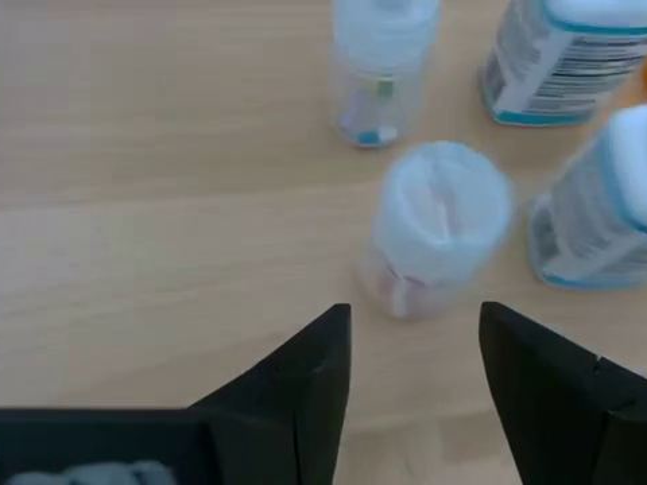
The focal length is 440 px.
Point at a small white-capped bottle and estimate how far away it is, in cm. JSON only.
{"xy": [384, 28], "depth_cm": 12.5}
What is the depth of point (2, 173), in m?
0.156
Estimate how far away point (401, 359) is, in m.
0.147
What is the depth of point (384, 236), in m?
0.112
